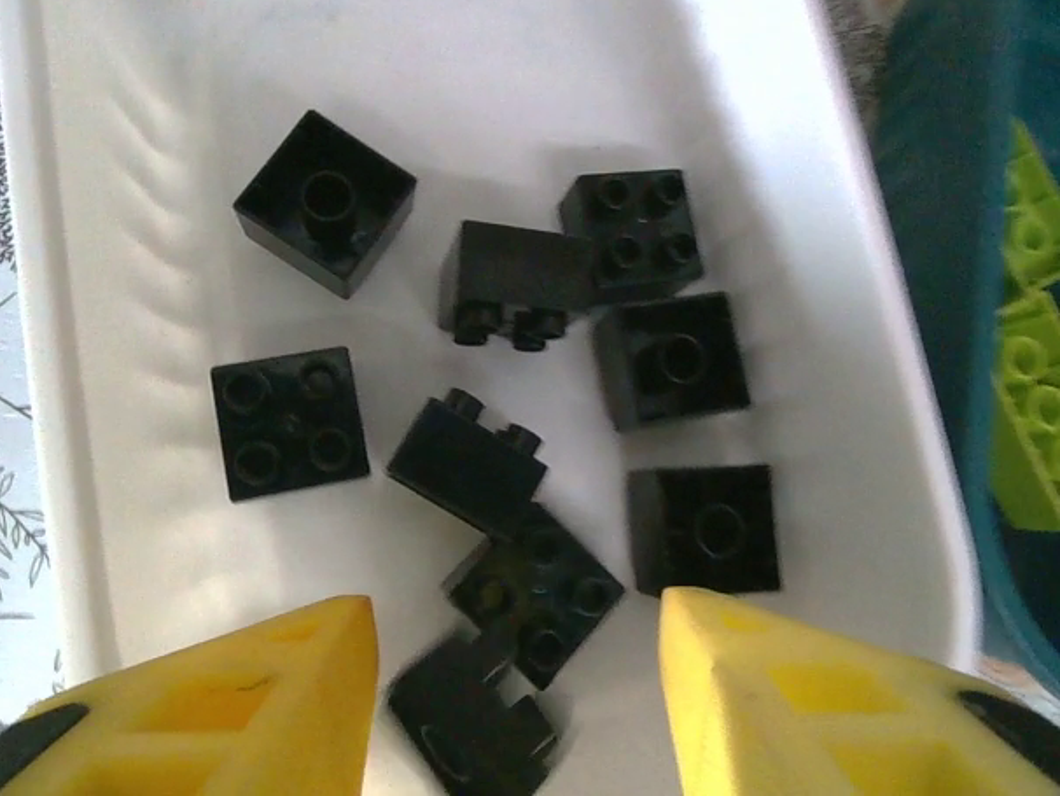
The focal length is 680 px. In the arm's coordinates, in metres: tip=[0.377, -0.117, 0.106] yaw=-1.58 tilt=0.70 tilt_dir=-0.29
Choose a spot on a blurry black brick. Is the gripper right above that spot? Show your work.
Blurry black brick: at (466, 719)
Spot straight below the gripper: (450, 586)
Error right in the image ≈ 0.003 m
Error up in the image ≈ -0.029 m
Image right, in the arm's axes = (cos(yaw), sin(yaw)) = (cos(-1.58), sin(-1.58)) = (-0.009, -1.000)
Image up, in the arm's axes = (-sin(yaw), cos(yaw)) = (1.000, -0.009)
Move = error right * image right + error up * image up = 0.003 * (-0.009, -1.000) + (-0.029) * (1.000, -0.009) = (-0.029, -0.003) m
New position = tip + move = (0.377, -0.117) + (-0.029, -0.003) = (0.348, -0.120) m
Length of the move = sqrt((-0.029)^2 + (-0.003)^2) = 0.029 m
Lined up (within 0.02 m)? 0.029 >= 0.02, so no
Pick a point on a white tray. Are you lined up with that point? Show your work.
White tray: at (133, 116)
Spot straight below the gripper: (450, 586)
Error right in the image ≈ -0.077 m
Error up in the image ≈ 0.108 m
Image right, in the arm's axes = (cos(yaw), sin(yaw)) = (cos(-1.58), sin(-1.58)) = (-0.009, -1.000)
Image up, in the arm's axes = (-sin(yaw), cos(yaw)) = (1.000, -0.009)
Move = error right * image right + error up * image up = -0.077 * (-0.009, -1.000) + 0.108 * (1.000, -0.009) = (0.109, 0.076) m
New position = tip + move = (0.377, -0.117) + (0.109, 0.076) = (0.486, -0.041) m
Length of the move = sqrt(0.109^2 + 0.076^2) = 0.133 m
Lined up (within 0.02 m)? 0.133 >= 0.02, so no
